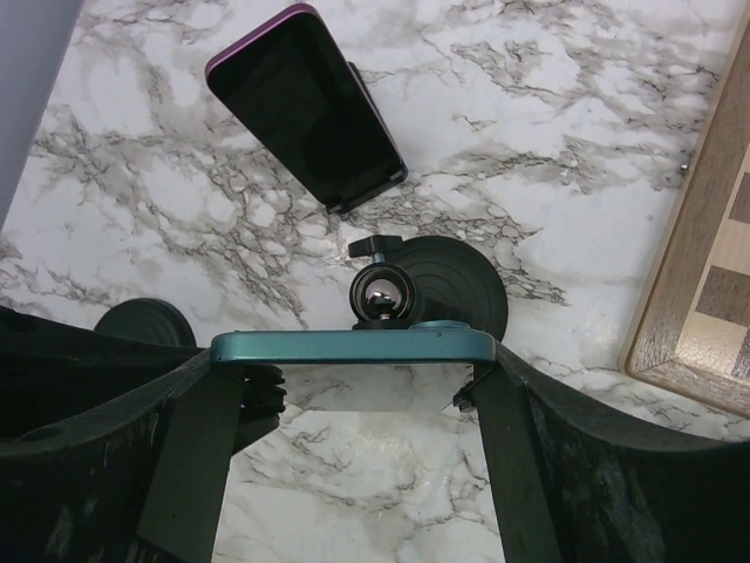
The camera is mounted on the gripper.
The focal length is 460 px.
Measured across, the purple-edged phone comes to 7 cm.
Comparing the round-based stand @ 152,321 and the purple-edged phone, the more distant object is the round-based stand.
